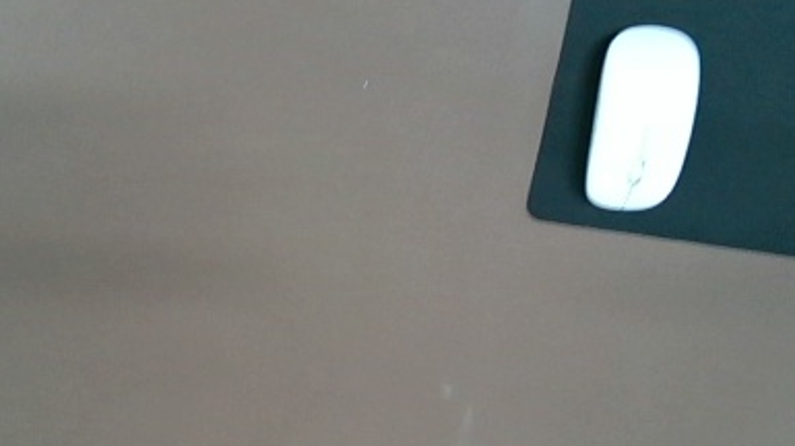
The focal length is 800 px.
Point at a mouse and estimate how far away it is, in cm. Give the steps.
Position in the image: (641, 118)
Endpoints: (628, 212), (659, 25)
Size in pixels = √((659 − 628)² + (212 − 25)²) = 190 px
Real size ≈ 11.5 cm
Distance from the camera = focal length × real size / size in pixels = 800 × 11.5 / 190 = 48.4 cm
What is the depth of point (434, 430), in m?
0.568
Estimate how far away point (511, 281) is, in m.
0.535
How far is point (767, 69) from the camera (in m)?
0.492
